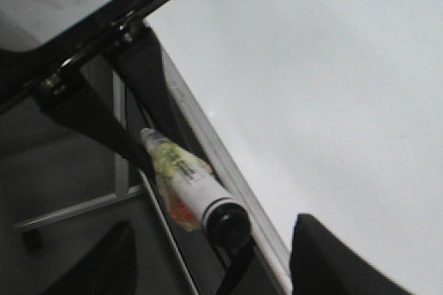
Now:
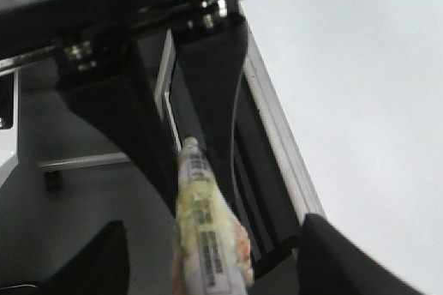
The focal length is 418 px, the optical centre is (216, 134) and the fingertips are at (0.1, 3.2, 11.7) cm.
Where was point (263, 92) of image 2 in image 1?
[192, 112]
